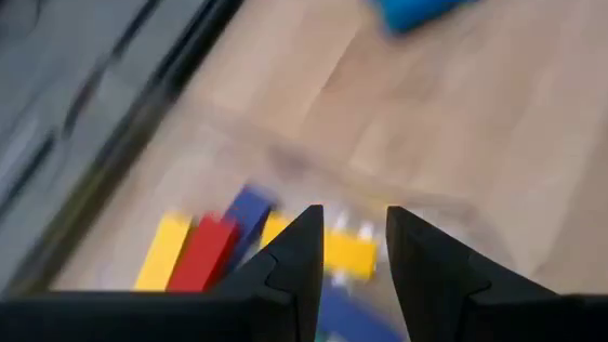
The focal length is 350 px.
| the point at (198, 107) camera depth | 0.30 m. |
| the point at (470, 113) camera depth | 0.24 m. |
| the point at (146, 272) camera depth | 0.25 m. |
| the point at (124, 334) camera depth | 0.04 m. |
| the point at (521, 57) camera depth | 0.25 m. |
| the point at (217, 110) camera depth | 0.29 m. |
